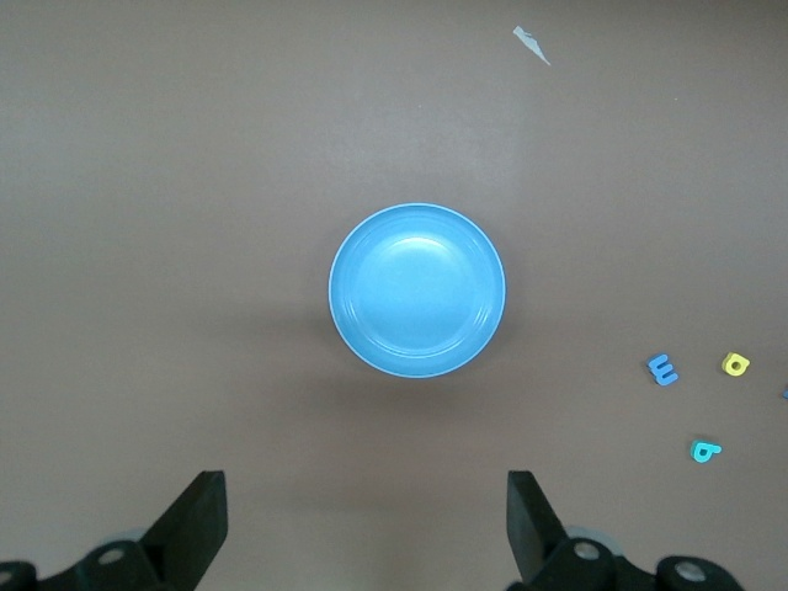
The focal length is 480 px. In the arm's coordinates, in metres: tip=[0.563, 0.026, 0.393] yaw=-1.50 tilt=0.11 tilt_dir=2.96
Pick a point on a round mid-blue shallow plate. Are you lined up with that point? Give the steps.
Round mid-blue shallow plate: at (416, 282)
Going straight down, the gripper lands at: (397, 290)
Offset right in the image ≈ 0.022 m
Offset up in the image ≈ 0.007 m
Image right, in the arm's axes = (cos(yaw), sin(yaw)) = (cos(-1.50), sin(-1.50)) = (0.071, -0.997)
Image up, in the arm's axes = (-sin(yaw), cos(yaw)) = (0.997, 0.071)
Move = offset right · image right + offset up · image up = 0.022 · (0.071, -0.997) + 0.007 · (0.997, 0.071) = (0.009, -0.021) m
New position = tip + move = (0.563, 0.026) + (0.009, -0.021) = (0.572, 0.005) m
Length of the move = √(0.009² + (-0.021)²) = 0.023 m
Lined up (within 0.02 m)? 0.023 ≥ 0.02, so no
